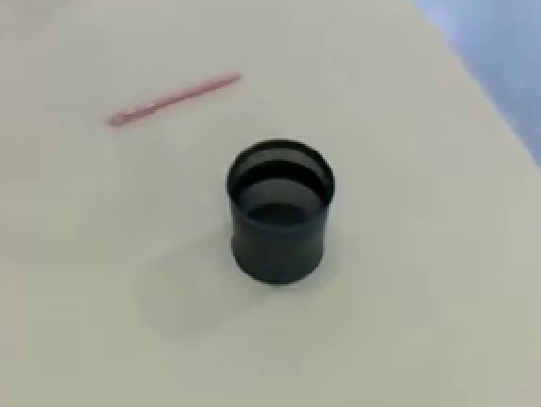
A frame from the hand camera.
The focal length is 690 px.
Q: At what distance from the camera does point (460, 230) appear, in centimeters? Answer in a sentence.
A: Measured from the camera, point (460, 230) is 62.2 cm away.
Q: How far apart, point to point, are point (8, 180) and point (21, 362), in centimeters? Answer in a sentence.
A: A string stretched from point (8, 180) to point (21, 362) would measure 19.1 cm.
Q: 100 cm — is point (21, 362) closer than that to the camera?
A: yes
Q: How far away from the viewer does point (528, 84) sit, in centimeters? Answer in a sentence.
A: Measured from the camera, point (528, 84) is 200.2 cm away.
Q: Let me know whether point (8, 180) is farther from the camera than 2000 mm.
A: no
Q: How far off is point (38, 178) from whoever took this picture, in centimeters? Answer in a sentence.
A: From the lens, point (38, 178) is about 64.2 cm away.
